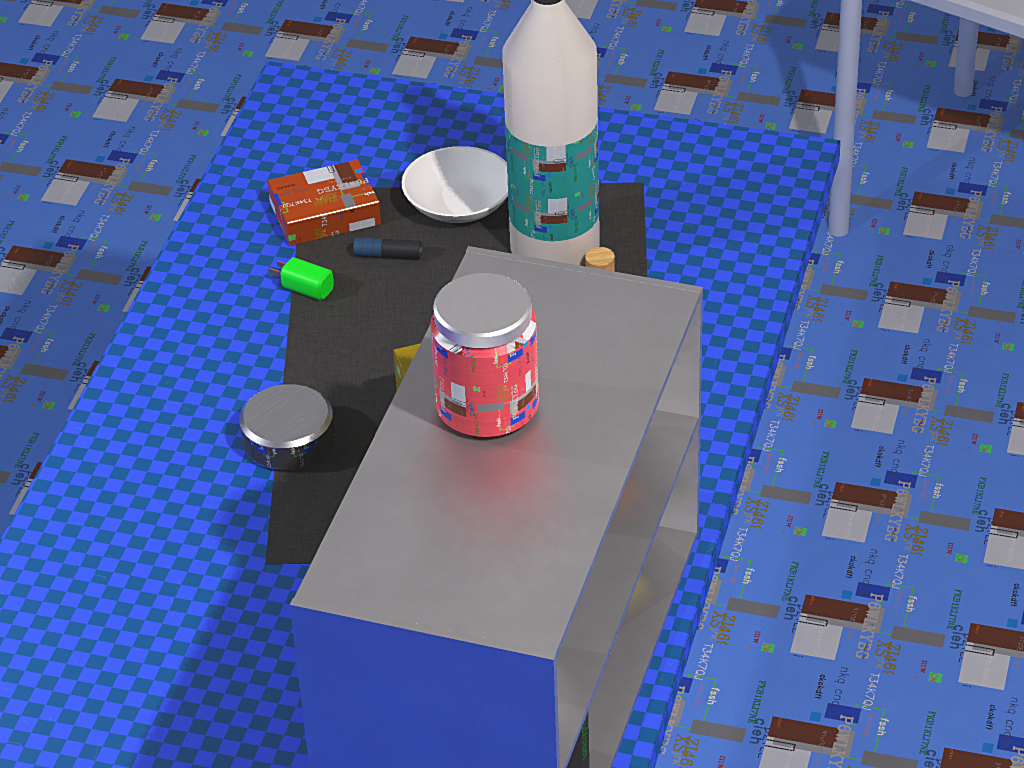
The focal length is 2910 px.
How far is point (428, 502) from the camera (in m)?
2.198
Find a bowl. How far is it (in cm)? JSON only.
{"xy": [456, 183], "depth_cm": 293.4}
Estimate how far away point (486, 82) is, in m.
4.370
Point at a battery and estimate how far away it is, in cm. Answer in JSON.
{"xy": [387, 248], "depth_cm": 284.4}
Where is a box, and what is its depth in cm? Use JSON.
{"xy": [324, 202], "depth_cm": 287.7}
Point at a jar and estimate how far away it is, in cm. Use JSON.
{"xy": [484, 355], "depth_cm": 218.6}
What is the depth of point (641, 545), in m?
2.352
